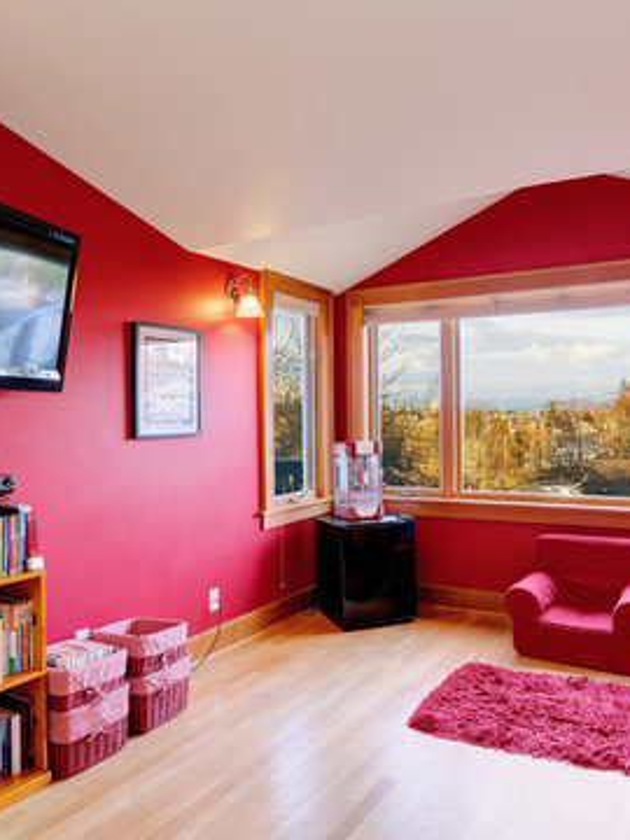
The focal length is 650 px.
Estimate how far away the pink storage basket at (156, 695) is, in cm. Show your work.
Edges: (188, 656), (130, 734)
Physical size ≈ 43.9 cm
Size in the image = √((188 - 130)² + (734 - 656)²) = 97 px
Distance from the camera = focal length · physical size / size in the image = 650 · 43.9 / 97 = 294.2 cm
